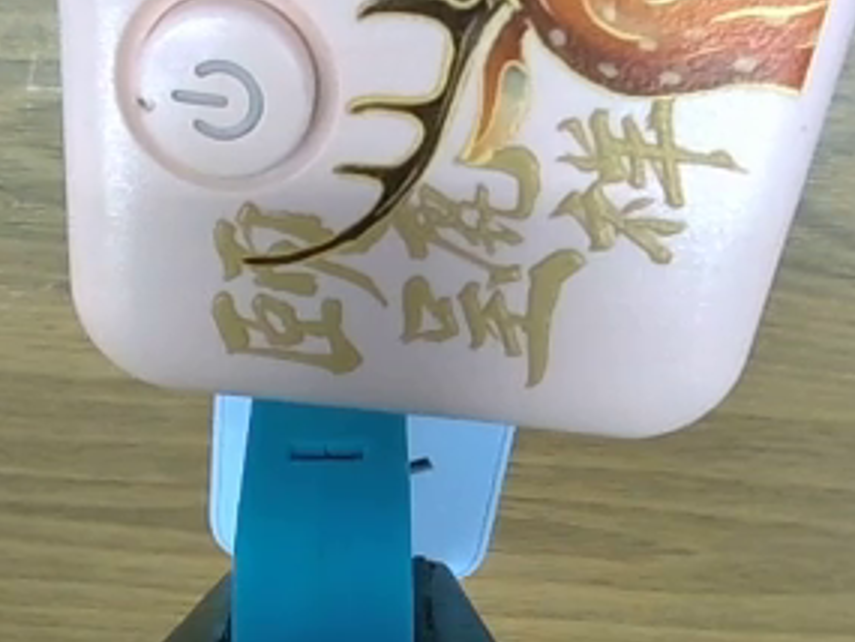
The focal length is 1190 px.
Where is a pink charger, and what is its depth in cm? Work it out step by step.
Location: (457, 10)
Edge pixels: (64, 73), (838, 73)
Size in pixels = 838 - 64 = 774 px
True size ≈ 5.4 cm
Depth = focal length × true size / size in pixels = 1190 × 5.4 / 774 = 8.3 cm
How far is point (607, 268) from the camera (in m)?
0.09
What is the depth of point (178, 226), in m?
0.09
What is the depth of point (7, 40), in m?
0.17
